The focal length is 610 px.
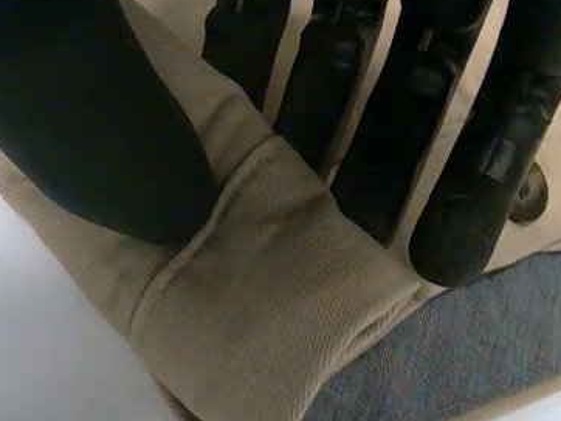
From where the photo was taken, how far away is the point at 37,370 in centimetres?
11.3

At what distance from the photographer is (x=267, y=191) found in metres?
0.11

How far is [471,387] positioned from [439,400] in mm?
11

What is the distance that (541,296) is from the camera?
0.555 ft

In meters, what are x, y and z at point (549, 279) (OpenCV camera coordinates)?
(0.076, 0.020, 0.174)

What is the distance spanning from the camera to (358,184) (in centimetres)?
13.1

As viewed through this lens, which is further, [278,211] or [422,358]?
[422,358]

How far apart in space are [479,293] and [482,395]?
2.8cm

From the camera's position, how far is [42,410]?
110 mm

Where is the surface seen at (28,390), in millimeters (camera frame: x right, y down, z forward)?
(-48, 34, 111)

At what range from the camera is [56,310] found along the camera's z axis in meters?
0.12

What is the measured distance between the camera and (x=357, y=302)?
0.11 metres

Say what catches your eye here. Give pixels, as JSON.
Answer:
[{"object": "waistband", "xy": [270, 290]}]

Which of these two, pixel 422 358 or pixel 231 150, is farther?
pixel 422 358

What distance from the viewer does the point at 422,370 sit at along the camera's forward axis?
142 millimetres

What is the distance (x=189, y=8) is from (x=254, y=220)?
100mm

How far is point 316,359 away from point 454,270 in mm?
32
